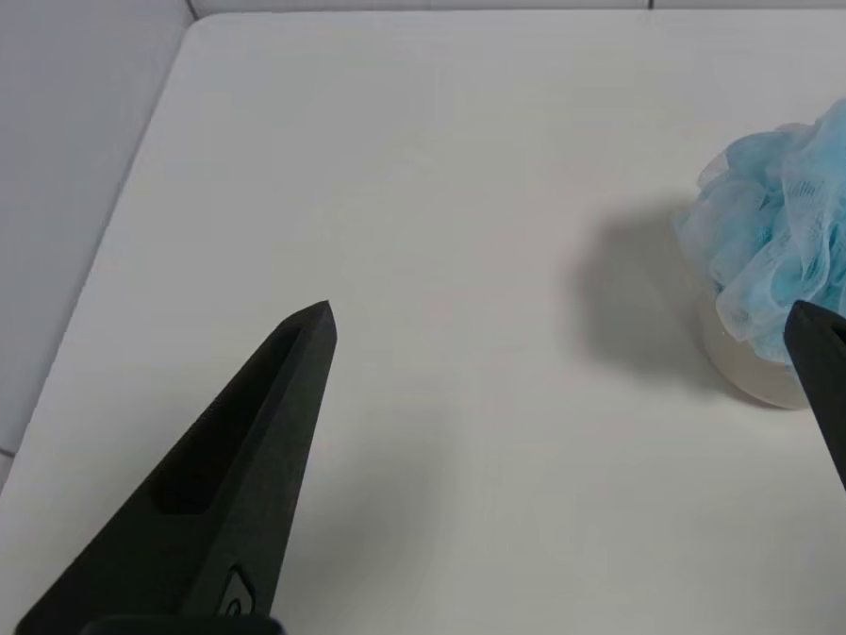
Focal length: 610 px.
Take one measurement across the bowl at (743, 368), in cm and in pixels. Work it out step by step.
Actual size ~ 8.3 cm
Opposite edges: (696, 307), (791, 410)
Size in pixels = sqrt((791 - 696)**2 + (410 - 307)**2) = 140 px
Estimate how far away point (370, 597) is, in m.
0.30
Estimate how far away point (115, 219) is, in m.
0.42
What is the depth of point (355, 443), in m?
0.34
